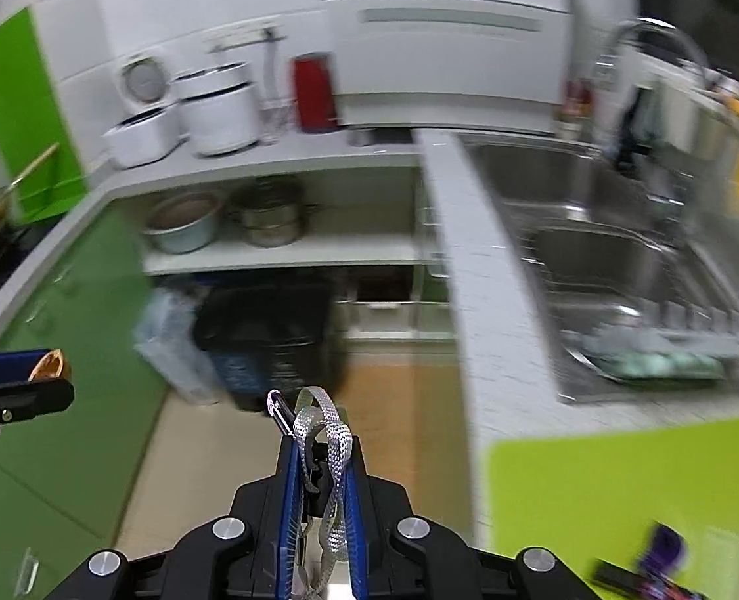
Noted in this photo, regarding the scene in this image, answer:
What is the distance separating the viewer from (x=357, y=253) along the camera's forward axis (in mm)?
1251

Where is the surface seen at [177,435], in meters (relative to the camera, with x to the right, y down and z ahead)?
(-0.664, 0.463, 1.237)

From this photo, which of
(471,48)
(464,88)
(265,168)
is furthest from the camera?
(265,168)

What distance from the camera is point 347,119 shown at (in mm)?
939

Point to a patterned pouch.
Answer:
(657, 590)

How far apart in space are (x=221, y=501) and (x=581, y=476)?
3.600ft

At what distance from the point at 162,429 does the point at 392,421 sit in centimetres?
81.6

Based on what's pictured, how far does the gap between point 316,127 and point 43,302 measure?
2.877ft

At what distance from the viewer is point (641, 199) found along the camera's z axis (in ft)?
2.28

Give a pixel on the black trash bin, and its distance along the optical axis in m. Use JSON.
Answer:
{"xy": [270, 337], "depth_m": 1.065}

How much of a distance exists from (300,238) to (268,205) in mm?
158

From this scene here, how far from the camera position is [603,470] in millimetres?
291

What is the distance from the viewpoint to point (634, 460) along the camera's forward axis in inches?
11.55

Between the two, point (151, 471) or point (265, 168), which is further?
point (151, 471)

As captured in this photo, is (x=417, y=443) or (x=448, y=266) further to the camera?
(x=417, y=443)

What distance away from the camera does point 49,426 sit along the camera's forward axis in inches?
28.69

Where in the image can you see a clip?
[325, 432]

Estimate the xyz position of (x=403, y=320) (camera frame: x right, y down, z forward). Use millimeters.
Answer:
(119, 68, 1404)

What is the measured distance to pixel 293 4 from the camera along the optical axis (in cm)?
98.4

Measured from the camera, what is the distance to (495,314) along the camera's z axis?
44.0 centimetres
